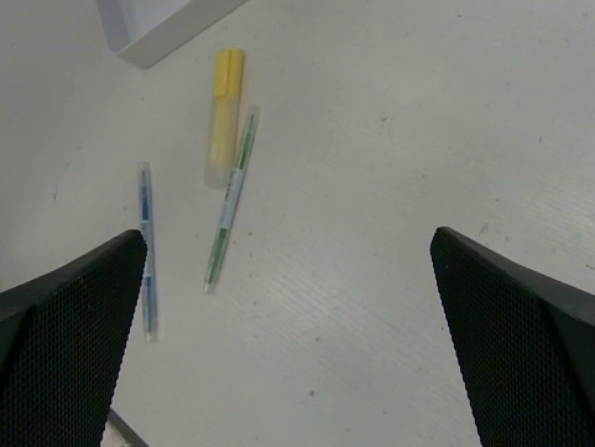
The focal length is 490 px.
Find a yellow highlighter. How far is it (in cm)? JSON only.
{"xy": [229, 62], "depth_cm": 40.3}
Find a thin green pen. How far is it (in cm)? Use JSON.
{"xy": [249, 134], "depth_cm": 39.6}
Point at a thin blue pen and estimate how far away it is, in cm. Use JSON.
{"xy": [144, 177], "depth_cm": 43.5}
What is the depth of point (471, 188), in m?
0.313
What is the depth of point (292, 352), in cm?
34.4
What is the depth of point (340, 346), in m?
0.330
